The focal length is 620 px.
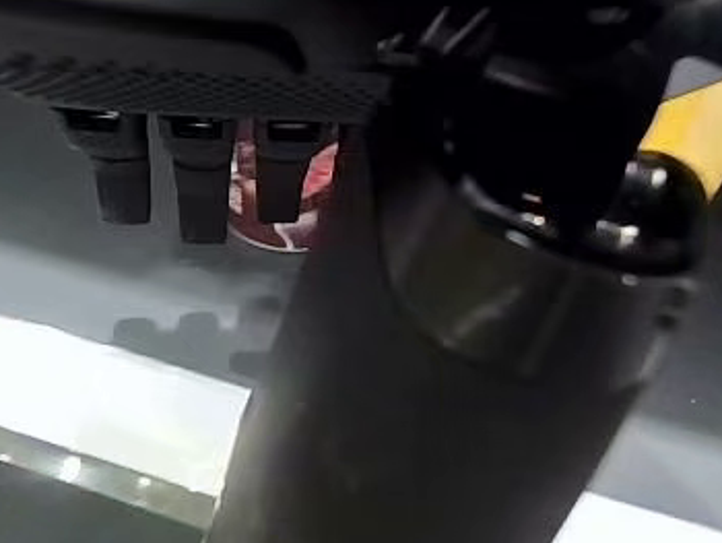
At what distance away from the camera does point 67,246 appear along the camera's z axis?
260 mm

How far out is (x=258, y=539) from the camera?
3.61 inches

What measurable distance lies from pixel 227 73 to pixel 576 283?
0.041 m

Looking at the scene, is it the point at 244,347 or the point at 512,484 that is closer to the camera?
the point at 512,484

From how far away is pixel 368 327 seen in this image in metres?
0.073

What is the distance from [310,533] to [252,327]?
6.26 inches

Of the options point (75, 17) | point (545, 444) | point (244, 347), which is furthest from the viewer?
point (244, 347)

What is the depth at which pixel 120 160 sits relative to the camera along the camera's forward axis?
0.435ft

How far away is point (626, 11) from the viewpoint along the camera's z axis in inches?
2.58

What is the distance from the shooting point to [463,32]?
63mm

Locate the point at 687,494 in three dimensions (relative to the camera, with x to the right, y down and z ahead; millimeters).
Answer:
(102, 70, 220)

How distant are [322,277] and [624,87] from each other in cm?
4.0

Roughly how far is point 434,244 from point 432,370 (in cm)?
1.4

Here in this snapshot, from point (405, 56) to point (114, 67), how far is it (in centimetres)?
3.1

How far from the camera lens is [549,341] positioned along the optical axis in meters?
0.067

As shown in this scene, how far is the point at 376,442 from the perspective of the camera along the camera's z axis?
0.252 feet

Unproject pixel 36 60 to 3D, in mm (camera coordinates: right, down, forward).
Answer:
(-34, -22, 59)

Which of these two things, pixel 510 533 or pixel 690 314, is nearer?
pixel 510 533

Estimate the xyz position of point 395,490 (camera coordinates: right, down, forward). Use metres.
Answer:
(0.004, 0.026, 0.079)

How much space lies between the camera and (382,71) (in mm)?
66

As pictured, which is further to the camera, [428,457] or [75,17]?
[428,457]

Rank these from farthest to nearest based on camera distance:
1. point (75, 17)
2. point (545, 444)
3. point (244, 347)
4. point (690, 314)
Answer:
point (690, 314)
point (244, 347)
point (545, 444)
point (75, 17)

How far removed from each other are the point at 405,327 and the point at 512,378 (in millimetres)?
12
